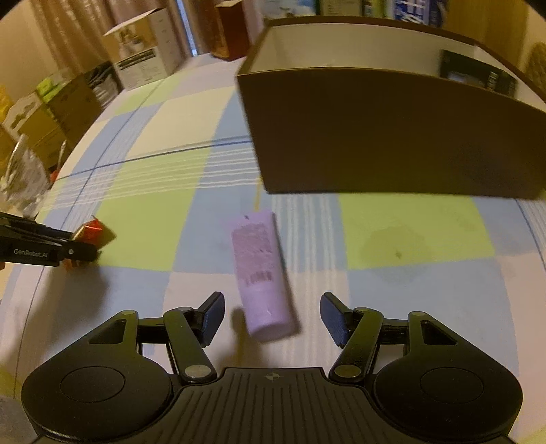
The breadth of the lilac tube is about 0.031 metres.
